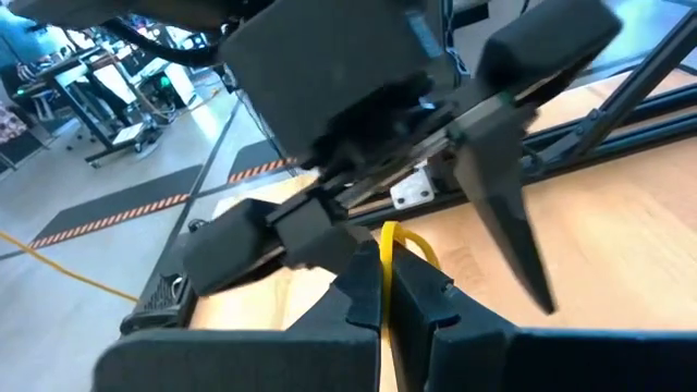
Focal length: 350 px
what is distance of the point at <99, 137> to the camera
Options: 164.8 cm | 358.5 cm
358.5 cm
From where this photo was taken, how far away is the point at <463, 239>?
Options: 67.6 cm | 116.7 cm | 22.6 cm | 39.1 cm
39.1 cm
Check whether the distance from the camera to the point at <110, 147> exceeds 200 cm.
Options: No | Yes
Yes
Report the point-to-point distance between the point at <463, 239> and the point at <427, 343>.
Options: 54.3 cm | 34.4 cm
34.4 cm
